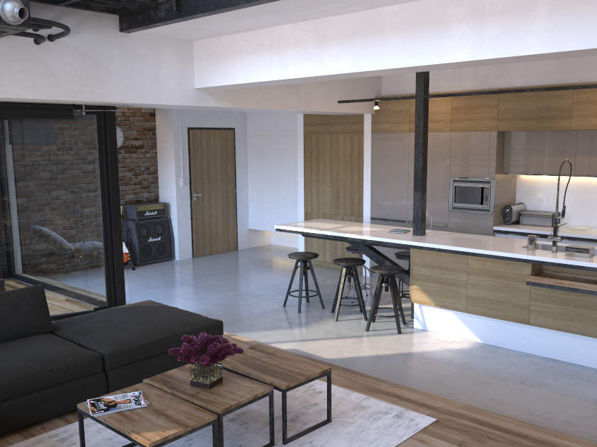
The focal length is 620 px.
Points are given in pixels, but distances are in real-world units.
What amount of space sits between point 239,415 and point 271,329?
2.50 meters

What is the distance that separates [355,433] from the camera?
3608mm

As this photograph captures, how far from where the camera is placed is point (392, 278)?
622 centimetres

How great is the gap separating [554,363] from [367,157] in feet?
13.5

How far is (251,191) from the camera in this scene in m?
11.0

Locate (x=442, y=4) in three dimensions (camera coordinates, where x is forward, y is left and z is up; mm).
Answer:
(4323, -984, 1499)

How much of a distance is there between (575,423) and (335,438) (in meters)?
1.77

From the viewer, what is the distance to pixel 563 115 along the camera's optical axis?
267 inches

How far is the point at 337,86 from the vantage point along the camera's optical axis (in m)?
7.82

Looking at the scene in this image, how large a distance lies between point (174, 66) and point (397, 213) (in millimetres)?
3687

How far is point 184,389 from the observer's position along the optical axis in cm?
341

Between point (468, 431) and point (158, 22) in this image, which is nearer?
point (468, 431)

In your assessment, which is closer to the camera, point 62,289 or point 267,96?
point 62,289

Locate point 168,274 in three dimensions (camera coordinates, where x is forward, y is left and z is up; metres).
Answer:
(9.07, 1.89, -0.74)

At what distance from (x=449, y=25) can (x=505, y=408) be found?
2.71 metres

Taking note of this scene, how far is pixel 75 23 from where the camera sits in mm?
5262

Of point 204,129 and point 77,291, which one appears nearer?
point 77,291

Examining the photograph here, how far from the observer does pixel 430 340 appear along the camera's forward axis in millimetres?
5953

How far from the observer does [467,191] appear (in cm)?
763

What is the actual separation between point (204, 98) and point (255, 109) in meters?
0.88

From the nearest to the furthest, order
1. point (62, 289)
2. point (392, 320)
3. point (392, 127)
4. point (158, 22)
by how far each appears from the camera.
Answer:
point (158, 22) → point (62, 289) → point (392, 320) → point (392, 127)

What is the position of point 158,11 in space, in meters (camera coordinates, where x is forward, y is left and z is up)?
(5.16, 1.14, 1.73)

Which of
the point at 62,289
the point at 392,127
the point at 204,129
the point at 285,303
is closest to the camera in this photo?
the point at 62,289
